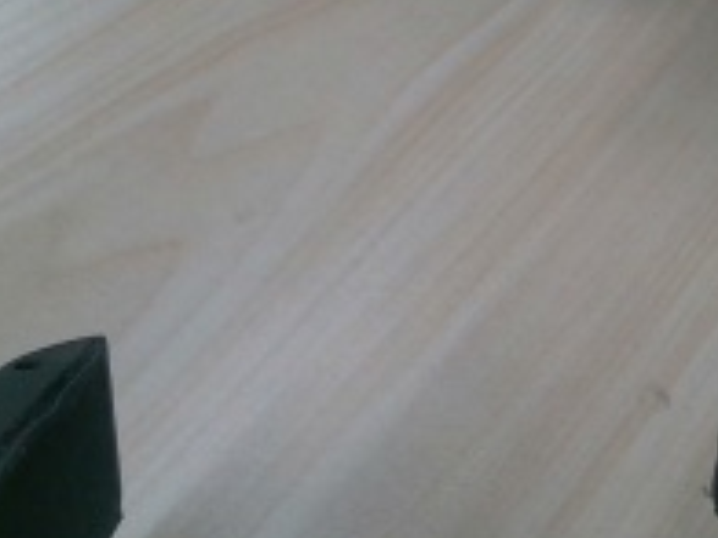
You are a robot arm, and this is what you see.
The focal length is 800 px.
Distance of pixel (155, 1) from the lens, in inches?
7.4

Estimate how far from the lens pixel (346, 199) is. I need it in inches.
6.5

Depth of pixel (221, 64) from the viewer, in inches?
7.1

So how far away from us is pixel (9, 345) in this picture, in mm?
138

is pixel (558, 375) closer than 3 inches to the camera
nope

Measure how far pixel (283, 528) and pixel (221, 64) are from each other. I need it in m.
0.104

